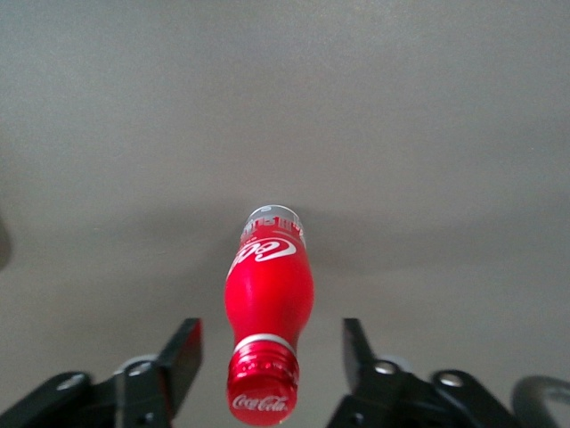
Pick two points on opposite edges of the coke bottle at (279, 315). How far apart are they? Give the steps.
Physical size ≈ 3.8 cm
Edge pixels: (227, 315), (309, 315)
Size in the image = 309 - 227 = 82 px
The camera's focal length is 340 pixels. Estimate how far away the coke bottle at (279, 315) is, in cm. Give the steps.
Distance = focal length × physical size / size in the image = 340 × 3.8 / 82 = 15.8 cm
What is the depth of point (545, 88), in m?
0.271
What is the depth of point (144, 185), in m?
0.281
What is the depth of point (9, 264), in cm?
29.5
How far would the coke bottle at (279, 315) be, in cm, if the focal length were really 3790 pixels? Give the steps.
Distance = focal length × physical size / size in the image = 3790 × 3.8 / 82 = 175.6 cm
